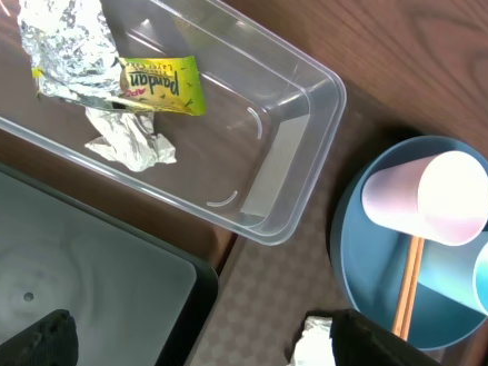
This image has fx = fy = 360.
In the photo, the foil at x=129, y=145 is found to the left of the gripper.
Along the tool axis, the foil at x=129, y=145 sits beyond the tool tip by 197 mm.
